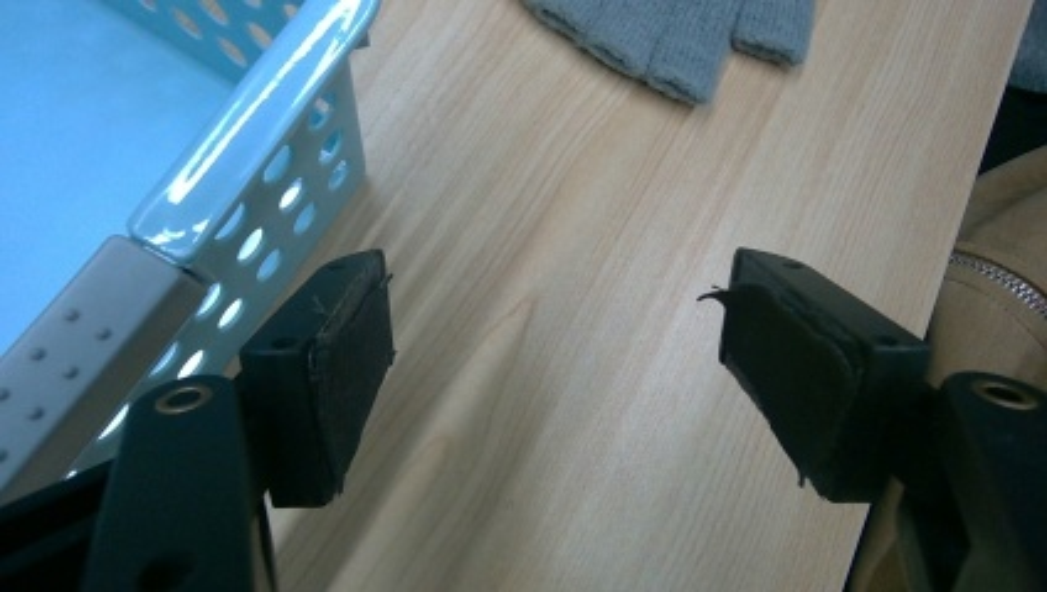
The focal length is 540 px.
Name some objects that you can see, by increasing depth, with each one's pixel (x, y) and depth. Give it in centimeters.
blue plastic basket: [53, 265], 14.7 cm
gray knit glove: [677, 48], 18.7 cm
brown bag with zipper: [991, 307], 20.2 cm

